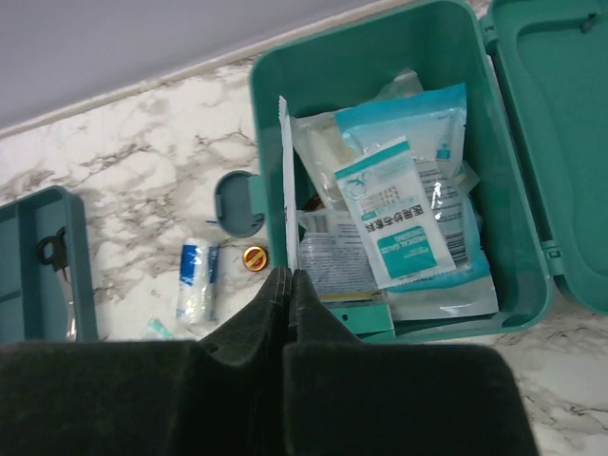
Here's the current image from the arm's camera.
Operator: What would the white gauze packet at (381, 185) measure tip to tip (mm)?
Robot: 97 mm
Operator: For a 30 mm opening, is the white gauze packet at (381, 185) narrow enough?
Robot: No
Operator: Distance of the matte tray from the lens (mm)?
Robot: 426 mm
